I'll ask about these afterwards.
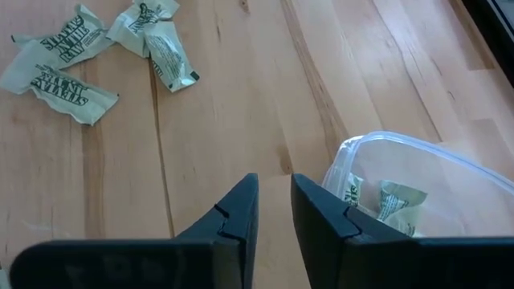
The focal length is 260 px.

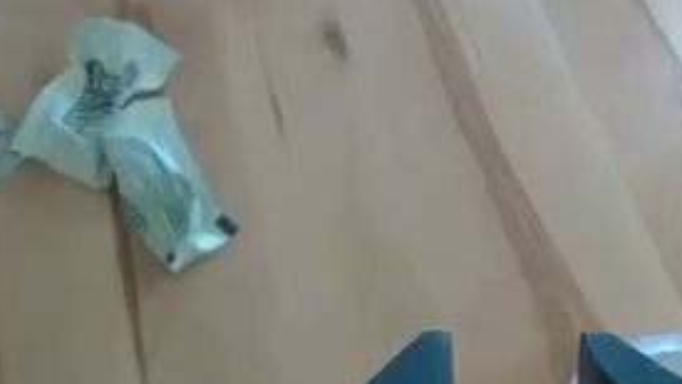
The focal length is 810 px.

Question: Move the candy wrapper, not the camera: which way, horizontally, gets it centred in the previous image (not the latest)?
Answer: Right.

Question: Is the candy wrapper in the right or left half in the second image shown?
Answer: Left.

